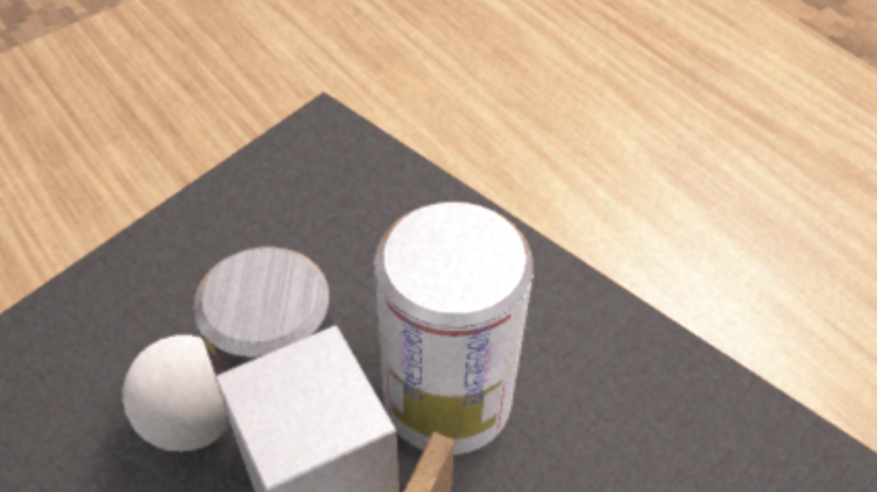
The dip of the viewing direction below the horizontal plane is 51°.
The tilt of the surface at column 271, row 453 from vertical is 90°.
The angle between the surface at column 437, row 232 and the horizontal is 0°.
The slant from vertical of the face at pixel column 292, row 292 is 90°.
